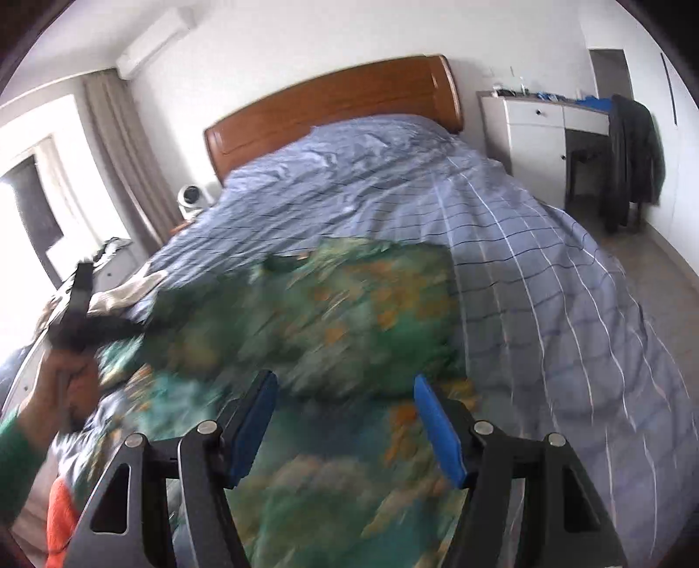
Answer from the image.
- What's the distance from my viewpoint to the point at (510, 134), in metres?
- 1.043 m.
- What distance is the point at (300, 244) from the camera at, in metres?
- 0.600 m.
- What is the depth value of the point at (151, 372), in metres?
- 0.351 m.
